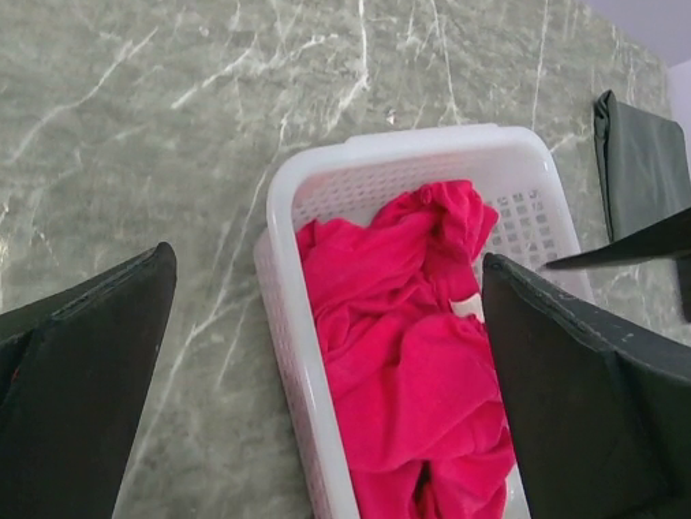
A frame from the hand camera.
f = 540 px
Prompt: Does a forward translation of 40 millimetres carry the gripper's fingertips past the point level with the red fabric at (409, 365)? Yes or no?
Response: no

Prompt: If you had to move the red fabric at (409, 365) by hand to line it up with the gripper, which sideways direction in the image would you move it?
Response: left

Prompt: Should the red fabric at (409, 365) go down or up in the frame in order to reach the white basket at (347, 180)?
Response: up

